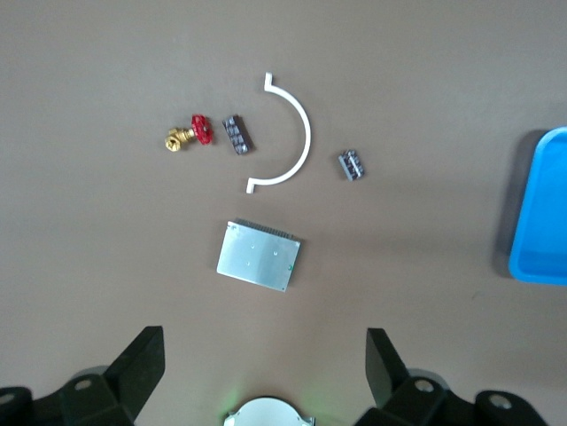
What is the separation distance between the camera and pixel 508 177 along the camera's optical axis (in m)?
0.58

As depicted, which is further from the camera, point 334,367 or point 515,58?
point 334,367

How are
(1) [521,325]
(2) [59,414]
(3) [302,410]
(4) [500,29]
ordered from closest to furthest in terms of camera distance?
(2) [59,414]
(4) [500,29]
(1) [521,325]
(3) [302,410]

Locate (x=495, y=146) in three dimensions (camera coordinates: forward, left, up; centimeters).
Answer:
(57.5, -35.3, 11.8)

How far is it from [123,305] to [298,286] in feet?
1.16

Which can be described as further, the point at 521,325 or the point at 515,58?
the point at 521,325

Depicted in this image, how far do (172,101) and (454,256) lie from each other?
22.53 inches

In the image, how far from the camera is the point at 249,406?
705 millimetres

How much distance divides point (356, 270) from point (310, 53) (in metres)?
0.39

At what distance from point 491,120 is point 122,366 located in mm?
635

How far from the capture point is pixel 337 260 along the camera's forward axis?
63.7cm

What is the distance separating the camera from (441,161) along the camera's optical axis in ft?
1.92

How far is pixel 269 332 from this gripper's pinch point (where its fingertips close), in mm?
539

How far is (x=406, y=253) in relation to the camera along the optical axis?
24.68 inches

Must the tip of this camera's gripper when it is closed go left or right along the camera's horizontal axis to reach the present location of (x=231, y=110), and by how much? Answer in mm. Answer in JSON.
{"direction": "left", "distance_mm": 83}

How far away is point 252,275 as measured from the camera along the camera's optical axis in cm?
61.7

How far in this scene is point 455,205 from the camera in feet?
1.97

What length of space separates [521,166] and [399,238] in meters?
0.24

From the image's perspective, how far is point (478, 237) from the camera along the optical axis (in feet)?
2.01

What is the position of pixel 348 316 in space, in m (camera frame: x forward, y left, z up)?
(0.661, -0.120, -0.192)

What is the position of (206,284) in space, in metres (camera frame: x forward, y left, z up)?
(0.663, 0.154, -0.130)

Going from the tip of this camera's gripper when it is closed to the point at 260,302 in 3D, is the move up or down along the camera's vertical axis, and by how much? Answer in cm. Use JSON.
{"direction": "down", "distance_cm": 10.2}

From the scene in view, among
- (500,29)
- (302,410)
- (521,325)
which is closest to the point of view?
(500,29)

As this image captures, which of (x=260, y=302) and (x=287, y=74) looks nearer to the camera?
(x=287, y=74)

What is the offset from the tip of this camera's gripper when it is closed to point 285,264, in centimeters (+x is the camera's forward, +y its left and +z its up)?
(44.4, -0.9, -2.1)

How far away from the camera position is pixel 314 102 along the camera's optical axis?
1.890 feet

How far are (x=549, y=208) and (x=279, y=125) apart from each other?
0.49 metres
